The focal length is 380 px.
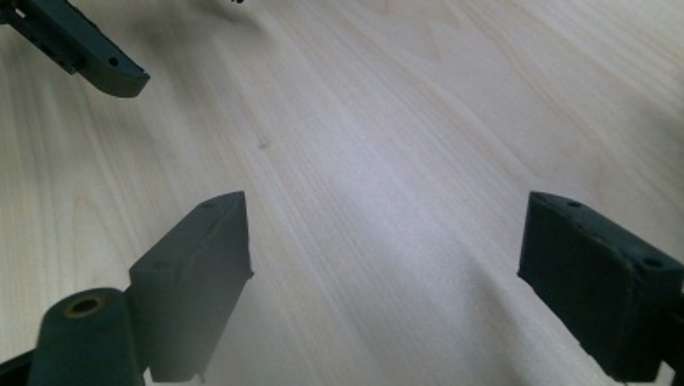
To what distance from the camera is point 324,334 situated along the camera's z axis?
0.127 metres

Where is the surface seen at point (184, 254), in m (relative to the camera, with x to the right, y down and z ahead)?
(-0.028, 0.011, 0.068)

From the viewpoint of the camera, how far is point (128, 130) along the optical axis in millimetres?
180

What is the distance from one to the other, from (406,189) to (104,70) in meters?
0.115

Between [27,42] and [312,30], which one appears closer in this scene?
[312,30]

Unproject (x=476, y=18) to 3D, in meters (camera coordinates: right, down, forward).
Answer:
(0.066, -0.085, 0.182)

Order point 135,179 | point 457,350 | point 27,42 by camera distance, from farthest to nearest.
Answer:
point 27,42 → point 135,179 → point 457,350

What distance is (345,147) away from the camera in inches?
6.24

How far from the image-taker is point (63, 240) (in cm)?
15.7

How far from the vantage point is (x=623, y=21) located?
0.554 feet

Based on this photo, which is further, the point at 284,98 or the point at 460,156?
the point at 284,98

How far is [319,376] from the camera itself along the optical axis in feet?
0.398

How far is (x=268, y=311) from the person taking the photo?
133 millimetres

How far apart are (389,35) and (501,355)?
147mm

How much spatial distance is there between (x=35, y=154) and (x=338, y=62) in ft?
0.487

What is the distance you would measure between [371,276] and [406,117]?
0.070m

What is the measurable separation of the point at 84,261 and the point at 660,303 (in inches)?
7.03

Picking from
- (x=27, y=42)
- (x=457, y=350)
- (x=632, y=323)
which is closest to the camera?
(x=632, y=323)

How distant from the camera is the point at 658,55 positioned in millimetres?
158

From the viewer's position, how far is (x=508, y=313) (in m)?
0.122

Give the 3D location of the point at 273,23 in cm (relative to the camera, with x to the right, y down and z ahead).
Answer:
(-3.6, -8.9, 20.0)

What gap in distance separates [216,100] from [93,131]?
60mm
